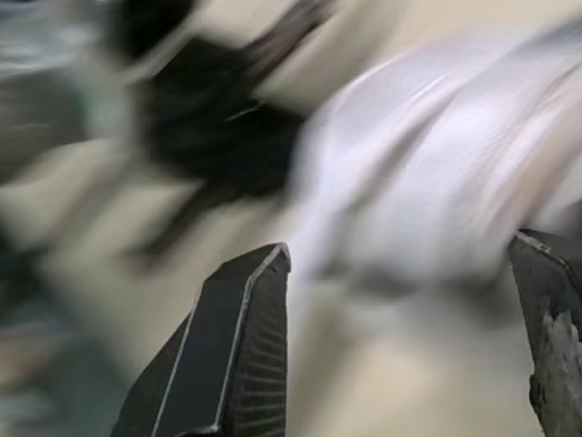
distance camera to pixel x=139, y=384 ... 7.0 centimeters
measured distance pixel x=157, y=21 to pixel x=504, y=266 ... 14.4 centimeters
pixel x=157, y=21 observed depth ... 20.4 centimeters
